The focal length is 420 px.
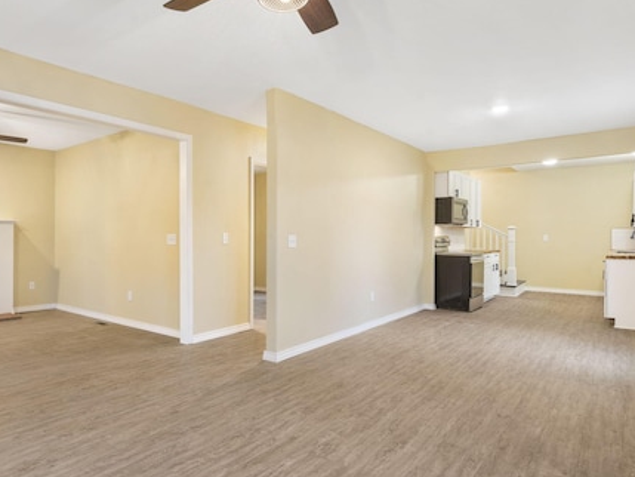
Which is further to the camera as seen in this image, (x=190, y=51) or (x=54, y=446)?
(x=190, y=51)

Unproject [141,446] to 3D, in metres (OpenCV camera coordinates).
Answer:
(-0.99, 1.16, 2.25)

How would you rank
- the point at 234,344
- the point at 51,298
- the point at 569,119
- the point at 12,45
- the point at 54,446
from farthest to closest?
1. the point at 51,298
2. the point at 569,119
3. the point at 234,344
4. the point at 12,45
5. the point at 54,446

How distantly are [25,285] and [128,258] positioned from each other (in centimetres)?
220

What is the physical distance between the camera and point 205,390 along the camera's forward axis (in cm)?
313

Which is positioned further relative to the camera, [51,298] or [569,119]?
[51,298]

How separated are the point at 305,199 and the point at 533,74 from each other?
2.20 metres

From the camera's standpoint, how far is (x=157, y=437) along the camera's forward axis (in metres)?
2.37

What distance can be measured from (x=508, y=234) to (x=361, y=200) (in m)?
5.61

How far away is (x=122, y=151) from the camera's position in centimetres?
544

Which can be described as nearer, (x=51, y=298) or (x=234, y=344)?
(x=234, y=344)

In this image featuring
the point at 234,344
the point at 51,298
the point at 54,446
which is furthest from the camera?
the point at 51,298

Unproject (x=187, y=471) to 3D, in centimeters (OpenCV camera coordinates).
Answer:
(-65, 116, 204)

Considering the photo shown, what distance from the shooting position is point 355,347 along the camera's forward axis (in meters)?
4.53

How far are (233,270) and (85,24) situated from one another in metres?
3.02

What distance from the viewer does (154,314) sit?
16.5 feet

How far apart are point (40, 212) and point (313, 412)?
581cm

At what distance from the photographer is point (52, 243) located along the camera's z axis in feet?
21.0

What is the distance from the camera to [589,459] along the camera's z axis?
2.44 m

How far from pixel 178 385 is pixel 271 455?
4.12ft

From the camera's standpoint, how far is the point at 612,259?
6026 mm

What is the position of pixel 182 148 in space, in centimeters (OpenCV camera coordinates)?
(-144, -95, 435)

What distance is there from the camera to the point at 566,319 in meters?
6.54
